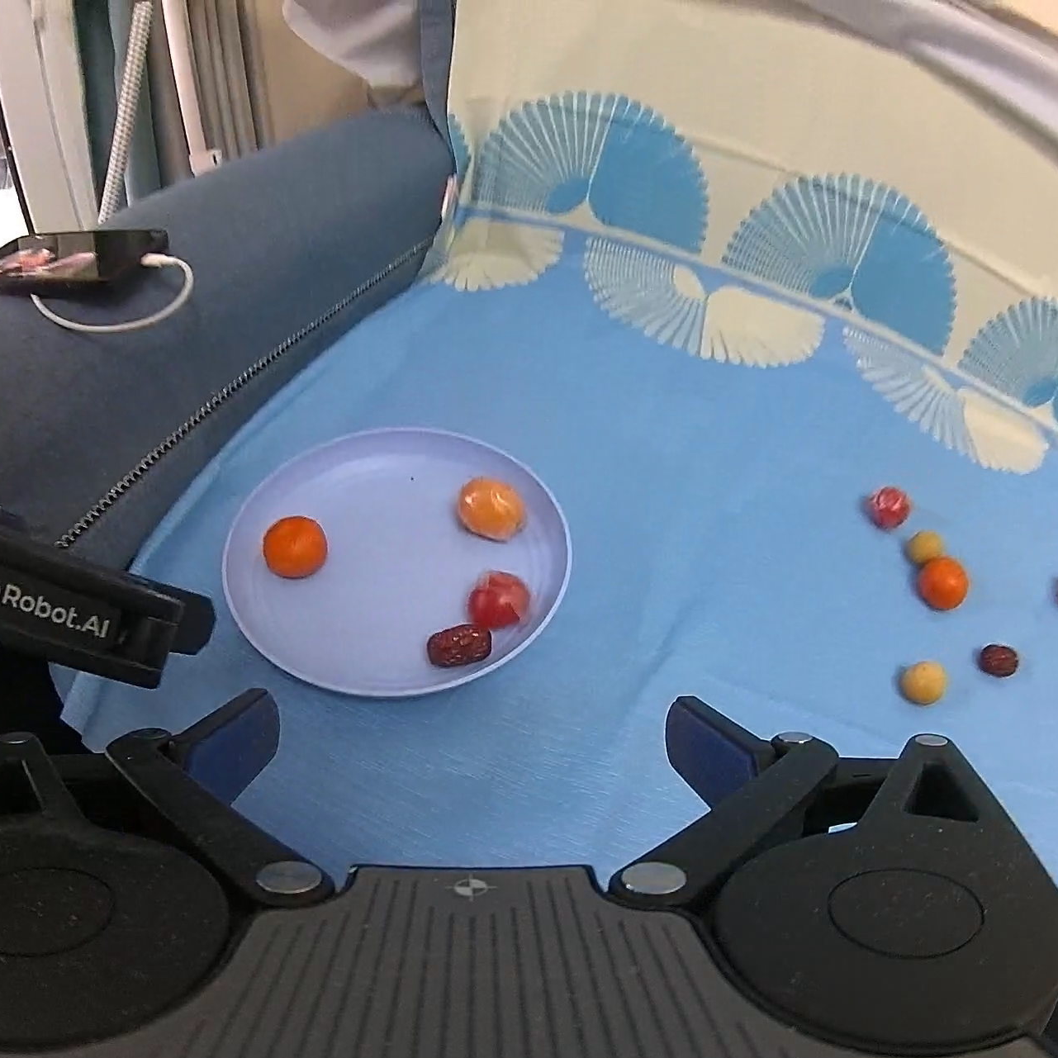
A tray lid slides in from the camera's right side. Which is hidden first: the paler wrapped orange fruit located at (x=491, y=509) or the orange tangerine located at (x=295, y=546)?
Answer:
the paler wrapped orange fruit
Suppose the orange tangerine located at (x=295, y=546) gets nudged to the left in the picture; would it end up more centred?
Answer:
no
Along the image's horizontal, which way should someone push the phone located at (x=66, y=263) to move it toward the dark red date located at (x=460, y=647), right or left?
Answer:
right
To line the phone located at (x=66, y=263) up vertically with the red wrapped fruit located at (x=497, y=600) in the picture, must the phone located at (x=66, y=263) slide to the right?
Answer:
yes
